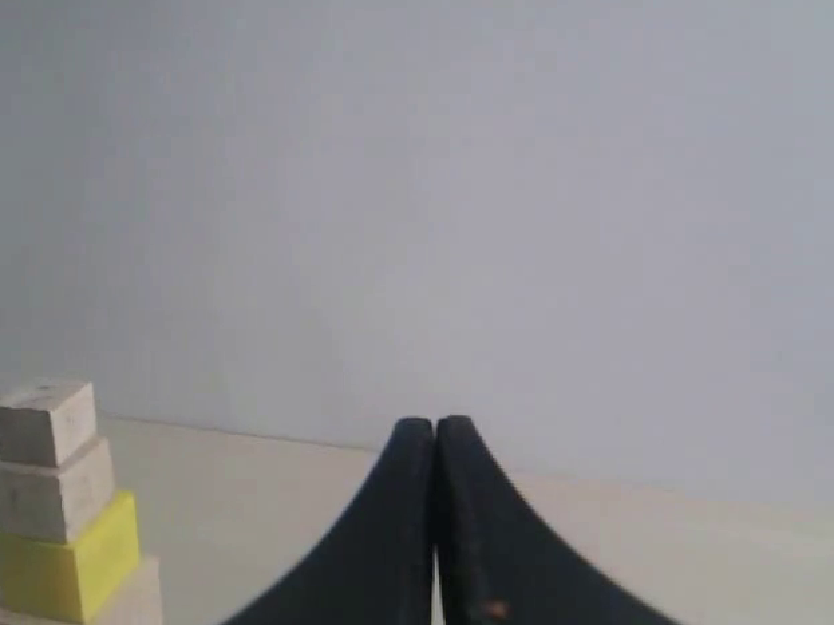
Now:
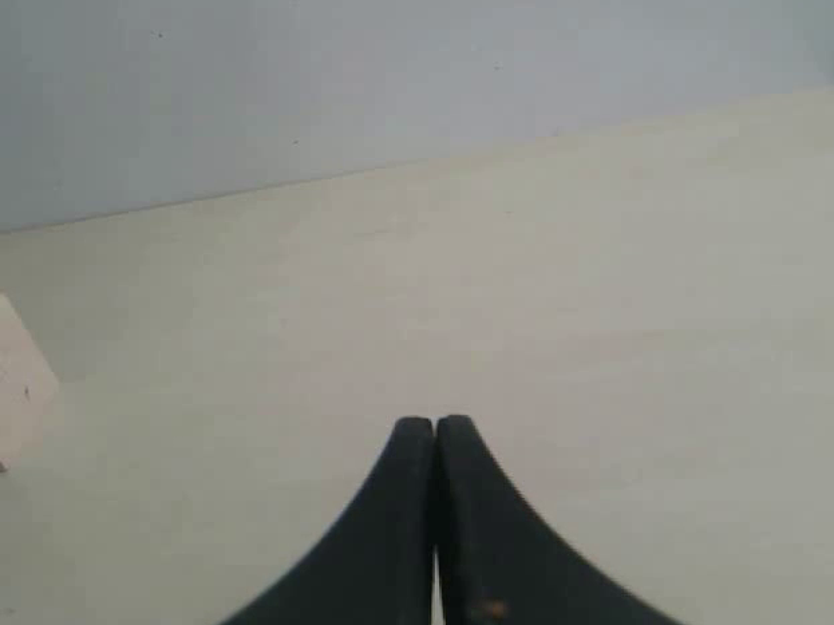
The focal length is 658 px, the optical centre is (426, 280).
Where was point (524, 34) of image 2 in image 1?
[669, 395]
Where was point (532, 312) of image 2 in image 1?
out of view
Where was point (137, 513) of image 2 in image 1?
out of view
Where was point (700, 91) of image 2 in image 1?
out of view
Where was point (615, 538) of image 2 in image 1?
out of view
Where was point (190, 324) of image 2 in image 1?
hidden
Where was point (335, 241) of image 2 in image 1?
hidden
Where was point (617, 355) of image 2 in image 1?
out of view
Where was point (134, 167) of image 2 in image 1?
[293, 401]
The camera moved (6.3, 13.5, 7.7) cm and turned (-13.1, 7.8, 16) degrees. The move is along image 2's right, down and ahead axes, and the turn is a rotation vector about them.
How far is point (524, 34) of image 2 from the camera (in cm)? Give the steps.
Same point in image 1: (669, 395)
Lens distortion: small
With the camera's turn undone = (669, 395) rotated by (13.1, -7.8, -16) degrees = (572, 187)
Parallax in y = 187 − 34 = 153 px
Pixels from centre = 187 − 280 = -93 px
Depth = (focal length × move down − pixels from centre × move ahead) ÷ parallax = (658 × 13.5 − (-93) × 7.7) ÷ 153 = (8883 − (-716.1)) ÷ 153 = 9599.1 ÷ 153 = 62.7 cm
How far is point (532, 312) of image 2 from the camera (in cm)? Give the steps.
Same point in image 1: out of view, so can't triangulate
Depth by eye ≈ 44.8 cm
